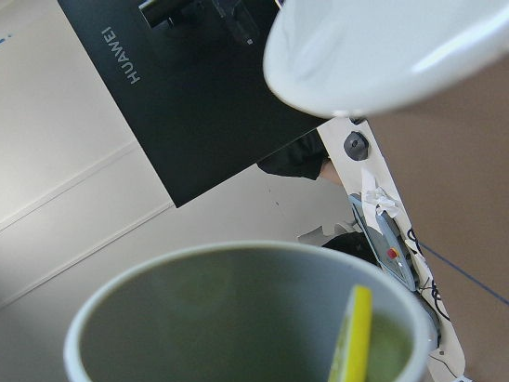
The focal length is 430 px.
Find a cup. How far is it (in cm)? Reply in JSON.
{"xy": [204, 348], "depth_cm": 13.7}
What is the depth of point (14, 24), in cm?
193.8
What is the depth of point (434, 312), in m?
1.312
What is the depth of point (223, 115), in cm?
72.7
